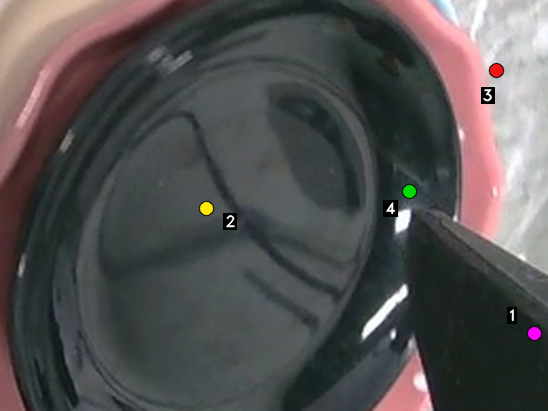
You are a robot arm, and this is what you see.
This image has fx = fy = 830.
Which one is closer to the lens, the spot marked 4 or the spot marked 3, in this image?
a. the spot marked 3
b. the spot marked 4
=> b.
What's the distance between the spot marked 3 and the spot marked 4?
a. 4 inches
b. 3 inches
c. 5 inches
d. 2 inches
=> a.
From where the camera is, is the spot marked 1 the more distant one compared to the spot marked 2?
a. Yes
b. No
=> b.
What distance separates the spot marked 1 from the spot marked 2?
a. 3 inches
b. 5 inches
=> b.
